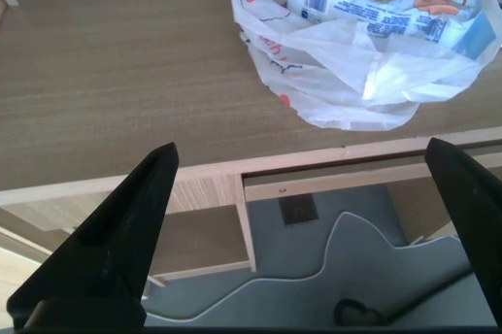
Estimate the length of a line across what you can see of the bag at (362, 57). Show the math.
Physical size ≈ 26.5 cm
Edges: (251, 57), (493, 57)
Apparent size = 493 - 251 = 242 px
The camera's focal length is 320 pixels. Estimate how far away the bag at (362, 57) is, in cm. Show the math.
Depth = focal length × physical size / apparent size = 320 × 26.5 / 242 = 35.0 cm
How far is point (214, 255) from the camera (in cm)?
84.4
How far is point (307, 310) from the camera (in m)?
0.913
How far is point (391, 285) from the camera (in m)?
0.961
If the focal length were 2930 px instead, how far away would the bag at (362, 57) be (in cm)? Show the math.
Depth = focal length × physical size / apparent size = 2930 × 26.5 / 242 = 320.8 cm
